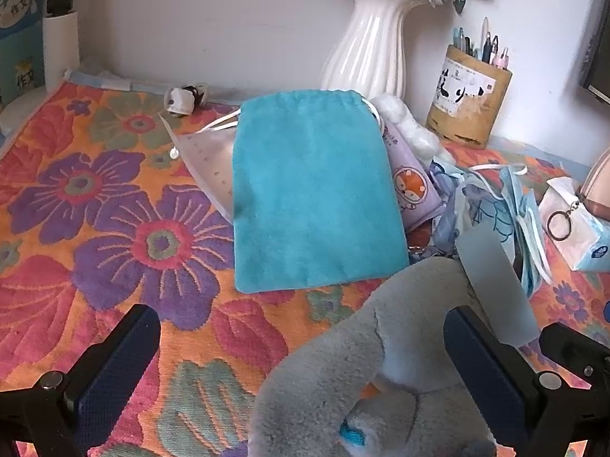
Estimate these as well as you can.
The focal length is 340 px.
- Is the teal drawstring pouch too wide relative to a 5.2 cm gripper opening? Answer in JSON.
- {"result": true}
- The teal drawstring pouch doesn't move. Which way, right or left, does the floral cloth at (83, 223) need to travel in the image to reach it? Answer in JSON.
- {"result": "right"}
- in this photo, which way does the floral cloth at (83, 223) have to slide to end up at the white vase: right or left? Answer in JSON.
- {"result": "right"}
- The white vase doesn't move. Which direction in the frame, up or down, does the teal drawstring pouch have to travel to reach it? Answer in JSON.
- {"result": "up"}
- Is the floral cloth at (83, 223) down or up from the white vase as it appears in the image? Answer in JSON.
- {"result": "down"}
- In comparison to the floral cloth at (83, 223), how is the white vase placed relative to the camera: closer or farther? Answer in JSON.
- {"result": "farther"}
